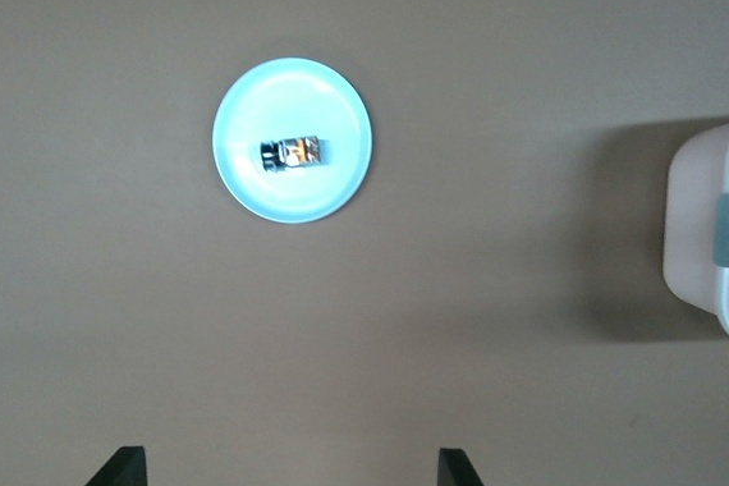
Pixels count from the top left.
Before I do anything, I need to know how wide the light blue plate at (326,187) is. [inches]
~7.3 inches.
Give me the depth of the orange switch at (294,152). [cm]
~56.6 centimeters.
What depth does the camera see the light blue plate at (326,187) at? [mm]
~592 millimeters.
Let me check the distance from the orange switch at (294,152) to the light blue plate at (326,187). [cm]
~5.6 centimeters.
